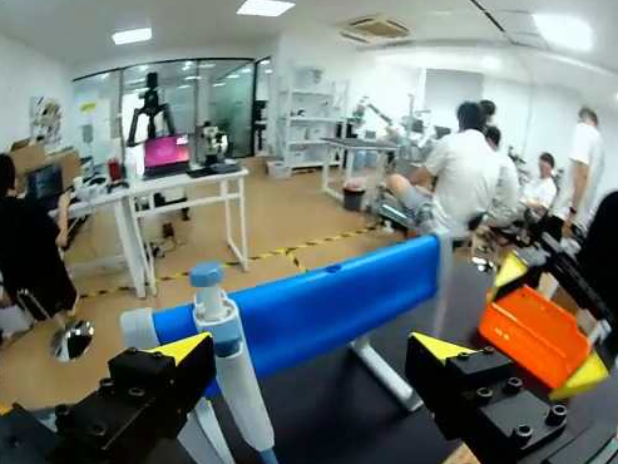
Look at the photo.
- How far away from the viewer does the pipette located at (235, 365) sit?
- approximately 0.12 m
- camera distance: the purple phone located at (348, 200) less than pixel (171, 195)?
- no purple phone visible
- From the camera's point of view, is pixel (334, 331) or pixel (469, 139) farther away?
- pixel (469, 139)
